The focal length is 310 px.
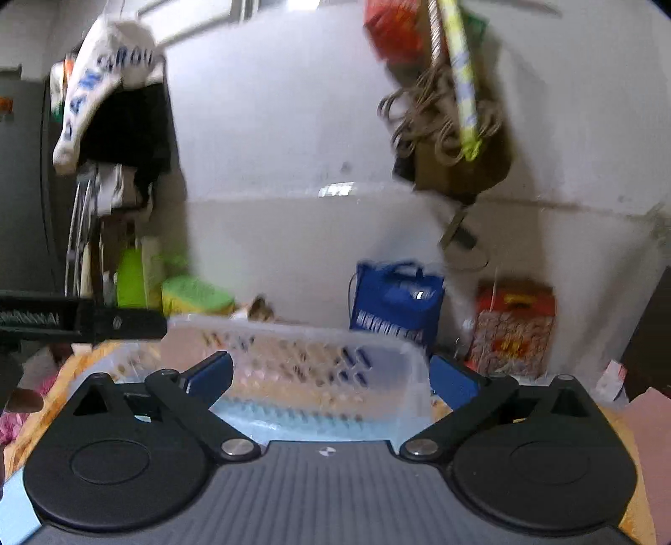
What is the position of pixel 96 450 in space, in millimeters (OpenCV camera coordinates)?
(-48, 35, 41)

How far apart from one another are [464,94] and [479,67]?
190mm

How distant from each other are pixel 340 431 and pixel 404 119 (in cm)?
64.3

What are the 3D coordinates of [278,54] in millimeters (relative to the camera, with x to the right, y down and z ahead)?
(-189, -735, 854)

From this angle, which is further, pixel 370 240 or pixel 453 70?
pixel 370 240

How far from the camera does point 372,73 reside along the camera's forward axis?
804 millimetres

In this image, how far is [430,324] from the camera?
0.822 metres

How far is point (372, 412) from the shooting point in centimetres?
30.1

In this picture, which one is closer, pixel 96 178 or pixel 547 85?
pixel 547 85

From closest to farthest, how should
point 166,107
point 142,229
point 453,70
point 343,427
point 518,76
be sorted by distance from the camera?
point 343,427 → point 453,70 → point 518,76 → point 166,107 → point 142,229

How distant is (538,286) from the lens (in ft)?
2.716

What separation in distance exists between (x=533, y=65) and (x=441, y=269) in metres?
0.729

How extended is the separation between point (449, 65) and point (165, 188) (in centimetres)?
108.4

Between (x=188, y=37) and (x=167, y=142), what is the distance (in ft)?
1.574

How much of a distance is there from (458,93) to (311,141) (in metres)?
0.513

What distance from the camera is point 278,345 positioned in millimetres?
309

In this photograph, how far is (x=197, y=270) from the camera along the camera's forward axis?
3.755 ft

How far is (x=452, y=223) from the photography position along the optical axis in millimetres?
835

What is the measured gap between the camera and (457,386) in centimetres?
10.1

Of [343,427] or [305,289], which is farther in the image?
[305,289]

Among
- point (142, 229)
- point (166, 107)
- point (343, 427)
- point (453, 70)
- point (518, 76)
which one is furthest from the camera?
point (142, 229)

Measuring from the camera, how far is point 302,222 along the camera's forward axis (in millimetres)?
984

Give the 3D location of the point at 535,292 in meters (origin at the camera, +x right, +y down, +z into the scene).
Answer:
(0.620, 0.057, 0.829)
